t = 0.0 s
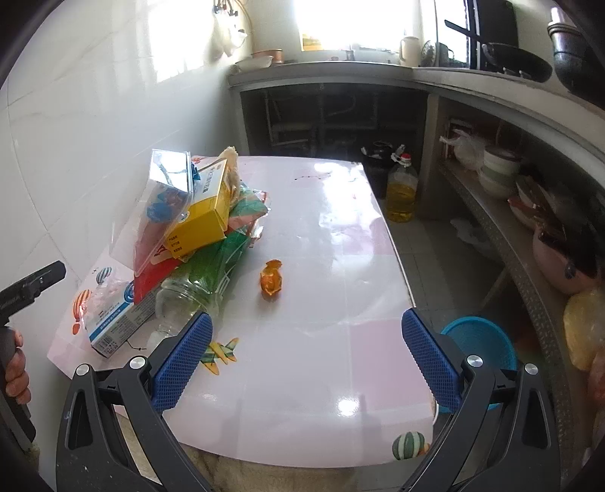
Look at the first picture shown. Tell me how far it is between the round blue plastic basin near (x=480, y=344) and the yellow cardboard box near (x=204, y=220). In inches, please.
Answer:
26.5 inches
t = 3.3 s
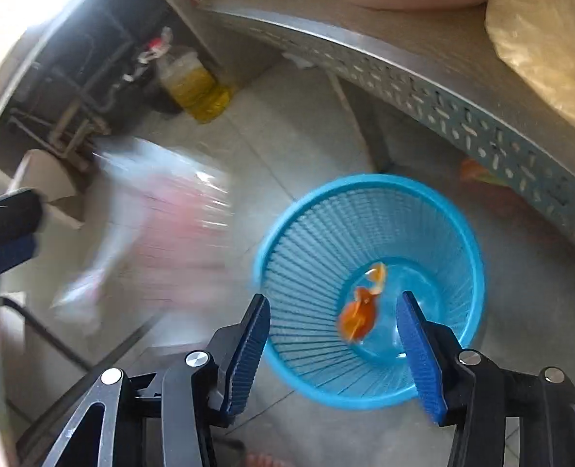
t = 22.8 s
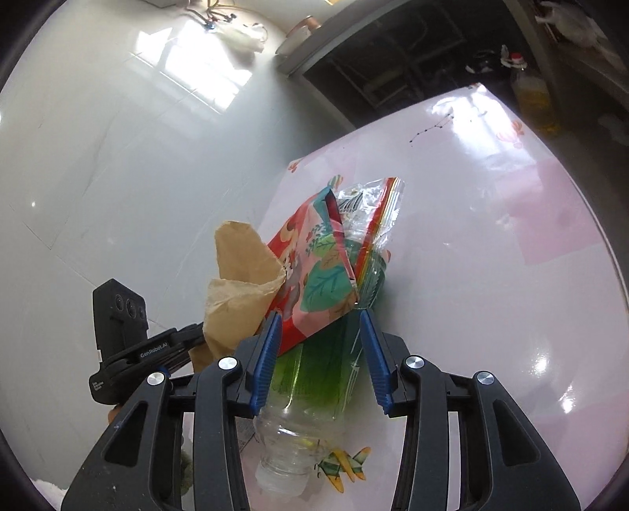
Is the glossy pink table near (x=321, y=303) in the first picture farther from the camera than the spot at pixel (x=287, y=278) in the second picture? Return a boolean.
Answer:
false
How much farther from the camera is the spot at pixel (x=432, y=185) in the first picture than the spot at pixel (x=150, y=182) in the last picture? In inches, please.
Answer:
20.6 inches
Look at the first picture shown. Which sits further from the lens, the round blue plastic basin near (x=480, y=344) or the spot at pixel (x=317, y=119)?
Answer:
the spot at pixel (x=317, y=119)
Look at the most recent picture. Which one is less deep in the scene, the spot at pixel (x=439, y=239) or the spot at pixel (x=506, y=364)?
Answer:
the spot at pixel (x=506, y=364)
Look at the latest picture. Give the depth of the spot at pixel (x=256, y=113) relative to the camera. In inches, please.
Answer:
27.2 inches
